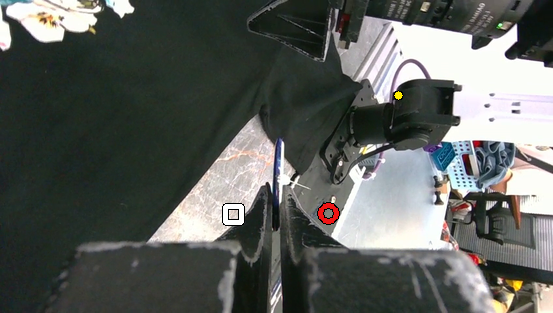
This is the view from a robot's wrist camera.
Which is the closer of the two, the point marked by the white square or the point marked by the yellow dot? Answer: The point marked by the white square.
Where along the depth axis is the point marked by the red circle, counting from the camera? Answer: About 411 mm.
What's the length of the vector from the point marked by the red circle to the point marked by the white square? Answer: About 167 mm.
